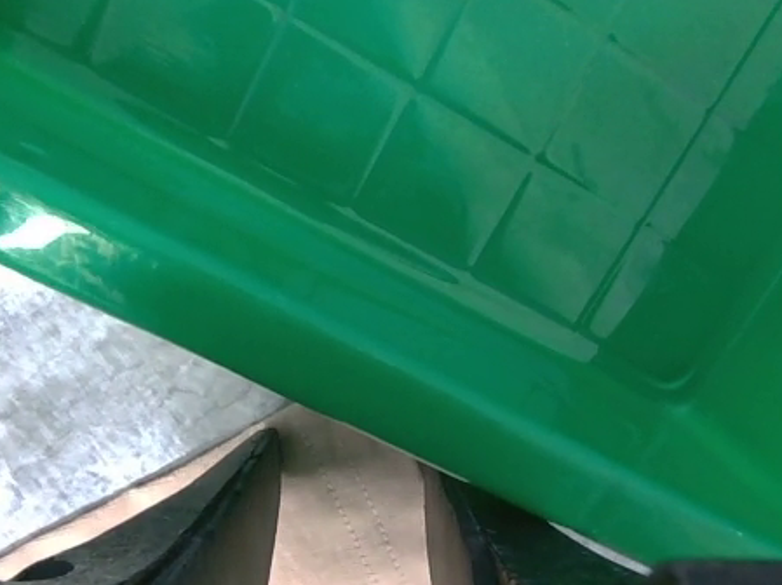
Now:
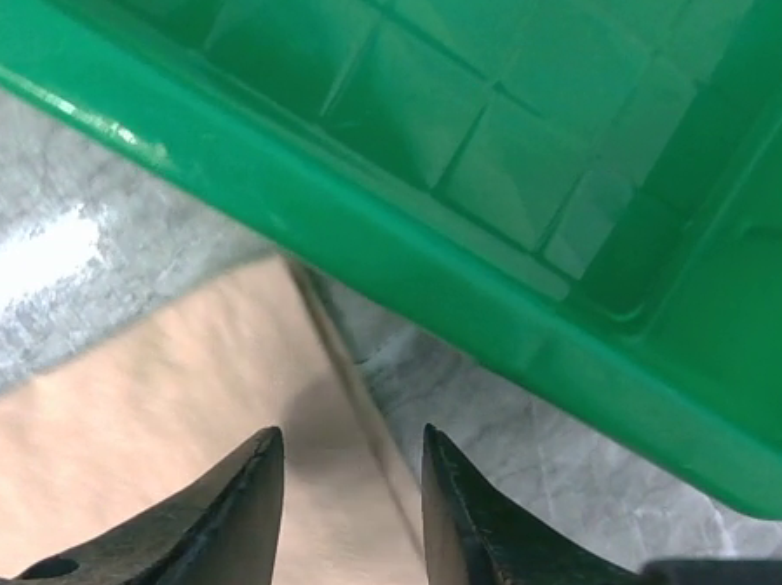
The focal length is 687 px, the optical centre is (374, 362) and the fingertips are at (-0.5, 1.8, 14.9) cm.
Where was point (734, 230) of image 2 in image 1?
out of view
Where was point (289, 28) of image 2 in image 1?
[318, 109]
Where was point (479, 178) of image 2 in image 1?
[521, 252]
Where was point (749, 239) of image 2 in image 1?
out of view
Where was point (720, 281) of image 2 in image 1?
[771, 355]
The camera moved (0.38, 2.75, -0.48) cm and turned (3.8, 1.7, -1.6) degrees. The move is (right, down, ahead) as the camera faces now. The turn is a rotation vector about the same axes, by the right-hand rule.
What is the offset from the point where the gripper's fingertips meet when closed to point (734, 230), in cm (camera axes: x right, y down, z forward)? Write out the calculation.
In image 1: out of view, so can't triangulate
Estimated depth ≈ 15.0 cm
Right of the camera = (x − centre x) × depth ÷ focal length = (734 − 374) × 15.0 ÷ 687 = 7.9 cm
Down from the camera = (y − centre y) × depth ÷ focal length = (230 − 362) × 15.0 ÷ 687 = -2.9 cm
Offset = (right, down, depth) − fingertips = (7.9, -2.9, 15.0) − (-0.5, 1.8, 14.9) = (8.4, -4.7, 0.1) cm
Between the fingers? no
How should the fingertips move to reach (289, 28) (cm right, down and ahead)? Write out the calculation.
In image 1: (318, 109)
Lens distortion: small
With the camera's turn undone = (318, 109) rotated by (-3.8, -1.7, 1.6) degrees = (305, 157)
Shift in y = 157 − 28 = 129 px
Pixels from centre = 157 − 362 = -205 px
Depth = (focal length × move down − pixels from centre × move ahead) ÷ shift = (687 × 2.75 − (-205) × (-0.48)) ÷ 129 = (1889.25 − 98.4) ÷ 129 = 1790.85 ÷ 129 = 13.9 cm
Right of the camera = (x − centre x) × depth ÷ focal length = (289 − 374) × 13.9 ÷ 687 = -1.7 cm
Down from the camera = (y − centre y) × depth ÷ focal length = (28 − 362) × 13.9 ÷ 687 = -6.8 cm
Offset = (right, down, depth) − fingertips = (-1.7, -6.8, 13.9) − (-0.5, 1.8, 14.9) = (-1.2, -8.6, -1.0) cm
Between the fingers? no
